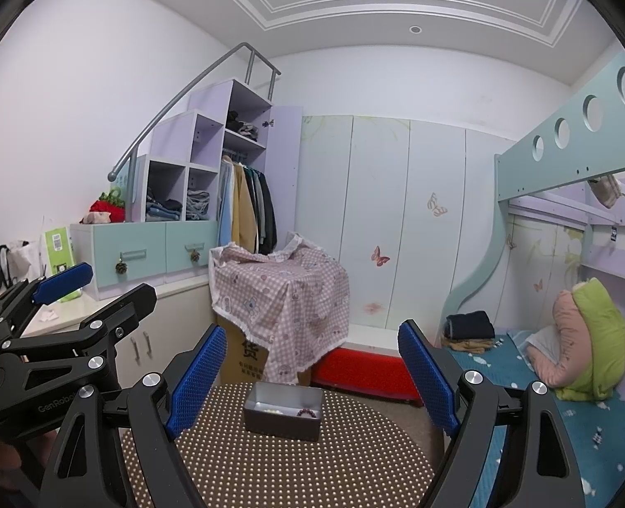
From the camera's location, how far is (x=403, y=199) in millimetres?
1598

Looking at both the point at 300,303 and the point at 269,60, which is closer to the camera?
the point at 300,303

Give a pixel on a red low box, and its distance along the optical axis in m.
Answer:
(365, 371), 1.411 m

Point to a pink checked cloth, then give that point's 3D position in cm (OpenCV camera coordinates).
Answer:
(290, 292), at (-9.5, 16.3, 108.5)

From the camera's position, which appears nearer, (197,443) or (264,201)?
(197,443)

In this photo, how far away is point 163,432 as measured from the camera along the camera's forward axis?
52 millimetres

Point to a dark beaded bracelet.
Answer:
(308,412)

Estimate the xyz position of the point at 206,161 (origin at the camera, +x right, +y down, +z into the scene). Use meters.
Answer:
(-0.627, -0.558, 1.367)

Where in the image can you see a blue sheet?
(610,461)

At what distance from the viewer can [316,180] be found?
1.780m

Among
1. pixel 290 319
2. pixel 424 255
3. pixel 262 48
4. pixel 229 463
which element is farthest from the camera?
pixel 262 48

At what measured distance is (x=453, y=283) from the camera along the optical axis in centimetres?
152.6

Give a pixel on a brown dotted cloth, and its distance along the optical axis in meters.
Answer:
(272, 473), 0.302 meters

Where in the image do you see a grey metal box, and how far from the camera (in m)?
(283, 424), 0.392 m

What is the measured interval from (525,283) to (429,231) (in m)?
0.832

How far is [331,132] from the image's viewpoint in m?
1.712

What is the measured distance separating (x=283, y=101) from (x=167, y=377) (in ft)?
7.165

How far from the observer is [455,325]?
4.351ft

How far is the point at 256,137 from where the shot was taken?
177.2 cm

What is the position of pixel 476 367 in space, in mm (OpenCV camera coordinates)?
(880, 600, 1066)

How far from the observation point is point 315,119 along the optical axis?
5.708ft

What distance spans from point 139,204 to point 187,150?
0.388 meters

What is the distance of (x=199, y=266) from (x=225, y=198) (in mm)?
412
